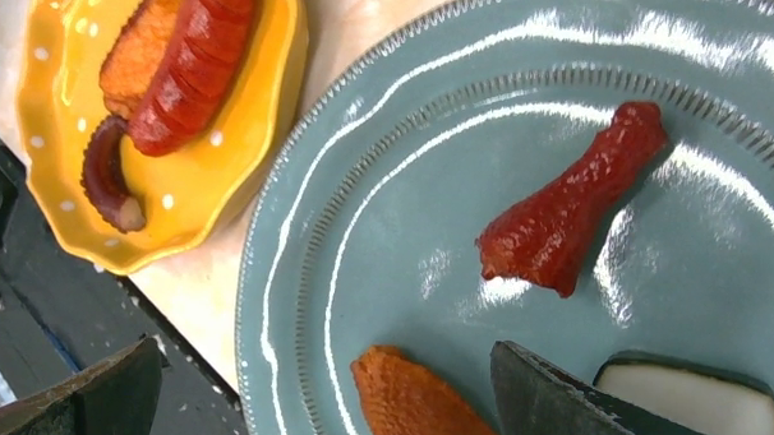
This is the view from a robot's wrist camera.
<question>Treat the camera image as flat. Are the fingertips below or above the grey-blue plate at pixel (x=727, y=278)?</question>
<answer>Below</answer>
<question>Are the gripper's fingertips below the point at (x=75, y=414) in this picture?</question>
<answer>No</answer>
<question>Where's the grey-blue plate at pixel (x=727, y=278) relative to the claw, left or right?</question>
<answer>Right</answer>
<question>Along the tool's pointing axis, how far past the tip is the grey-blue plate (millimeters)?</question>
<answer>Roughly 14 millimetres</answer>
